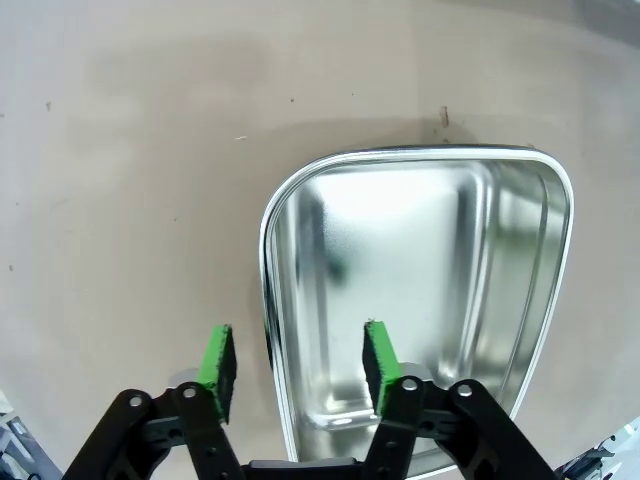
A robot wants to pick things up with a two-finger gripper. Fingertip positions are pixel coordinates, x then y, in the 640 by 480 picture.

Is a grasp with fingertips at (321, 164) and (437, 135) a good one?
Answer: No

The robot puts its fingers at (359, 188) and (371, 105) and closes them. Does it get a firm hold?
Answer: Yes

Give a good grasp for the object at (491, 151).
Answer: [[373, 112], [395, 183]]

